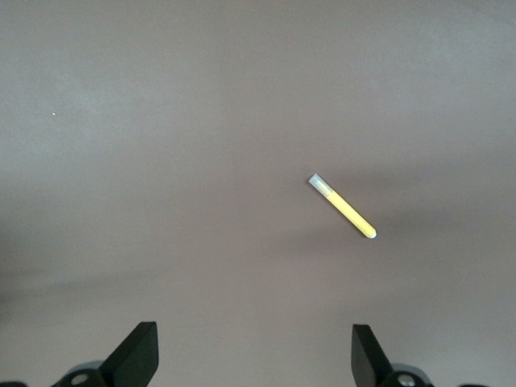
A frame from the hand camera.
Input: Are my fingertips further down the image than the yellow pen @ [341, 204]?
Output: Yes.
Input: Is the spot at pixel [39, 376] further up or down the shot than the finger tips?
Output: In the shot, the spot at pixel [39, 376] appears further down.
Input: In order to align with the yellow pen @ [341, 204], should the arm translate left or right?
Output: That's right.
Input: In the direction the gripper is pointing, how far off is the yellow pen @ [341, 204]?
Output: Approximately 33.4 cm.
